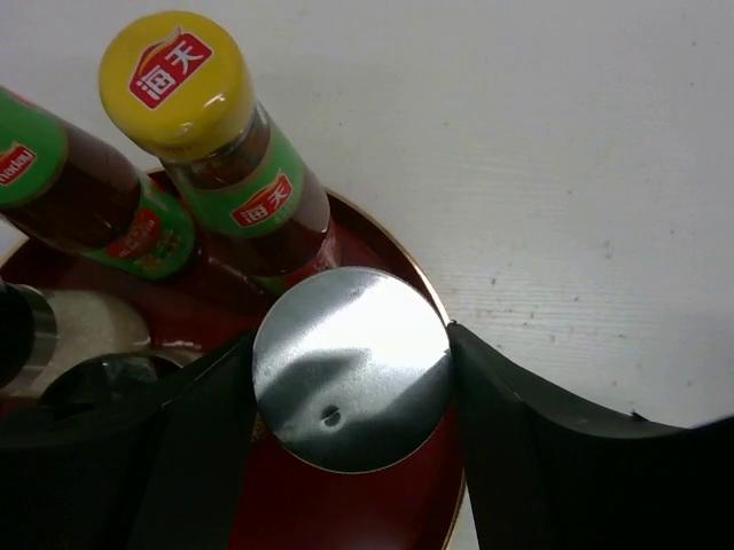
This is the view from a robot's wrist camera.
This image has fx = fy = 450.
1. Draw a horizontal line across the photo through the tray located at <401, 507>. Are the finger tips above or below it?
Above.
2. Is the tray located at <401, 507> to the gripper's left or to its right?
Right.
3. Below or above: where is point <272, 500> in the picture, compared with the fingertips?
Below.
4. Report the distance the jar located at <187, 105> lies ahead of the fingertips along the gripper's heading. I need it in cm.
~1.1 centimeters.
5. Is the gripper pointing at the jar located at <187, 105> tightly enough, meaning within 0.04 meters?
No.
